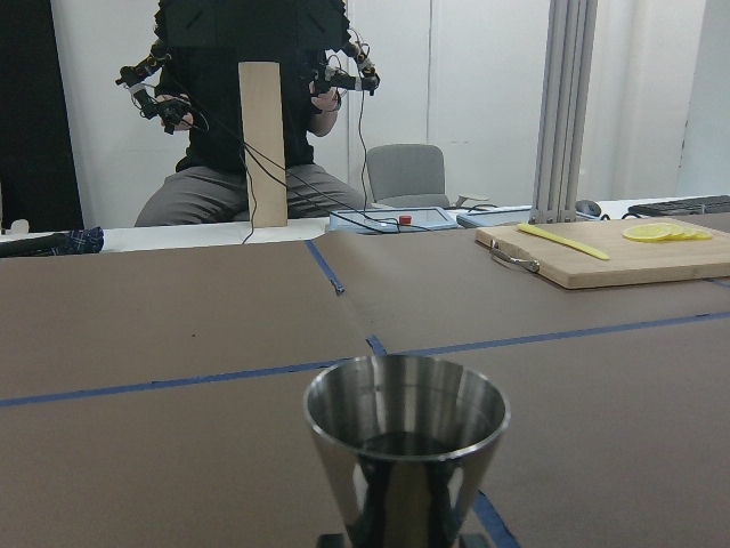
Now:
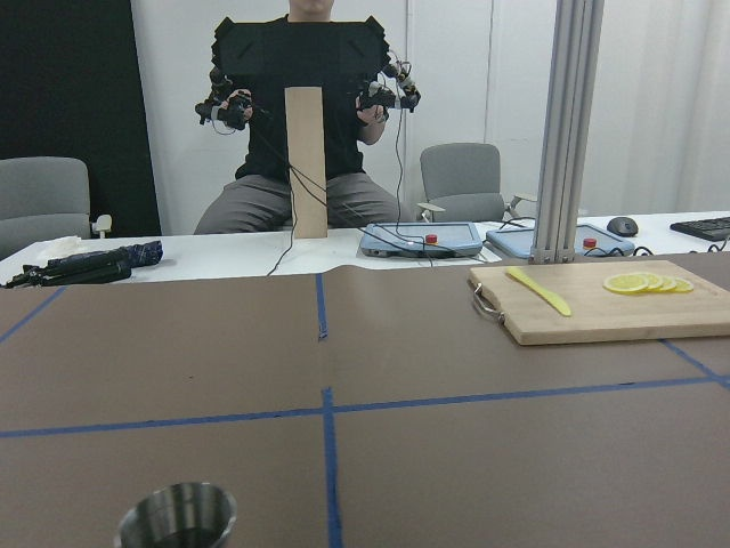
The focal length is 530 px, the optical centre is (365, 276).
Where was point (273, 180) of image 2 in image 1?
[219, 172]
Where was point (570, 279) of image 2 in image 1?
[586, 232]
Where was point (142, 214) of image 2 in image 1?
[63, 218]
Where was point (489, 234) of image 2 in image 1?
[461, 217]
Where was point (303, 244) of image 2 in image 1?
[263, 232]
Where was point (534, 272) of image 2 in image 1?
[545, 228]
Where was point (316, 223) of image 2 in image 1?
[276, 209]
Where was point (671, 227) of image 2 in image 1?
[629, 210]
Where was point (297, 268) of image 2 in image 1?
hidden
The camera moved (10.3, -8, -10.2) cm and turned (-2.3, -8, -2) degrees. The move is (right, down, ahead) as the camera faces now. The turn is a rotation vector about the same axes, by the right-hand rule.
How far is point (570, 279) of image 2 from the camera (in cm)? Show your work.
Same point in image 1: (586, 232)
Lens distortion: small
With the camera's turn undone = (586, 232) rotated by (2.3, 8, 2) degrees = (682, 216)
Parallax in x = 682 - 570 = 112 px
Pixels from centre = 682 - 365 = 317 px
Depth = (focal length * move right - pixels from centre * move ahead) / parallax = (530 * 10.3 - 317 * (-10.2)) / 112 = (5459 - (-3233.4)) / 112 = 8692.4 / 112 = 77.6 cm
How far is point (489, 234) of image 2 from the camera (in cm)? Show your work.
Same point in image 1: (461, 217)
Lens distortion: small
With the camera's turn undone = (461, 217) rotated by (2.3, 8, 2) degrees = (543, 198)
Parallax in x = 543 - 489 = 54 px
Pixels from centre = 543 - 365 = 178 px
Depth = (focal length * move right - pixels from centre * move ahead) / parallax = (530 * 10.3 - 178 * (-10.2)) / 54 = (5459 - (-1815.6)) / 54 = 7274.6 / 54 = 134.7 cm
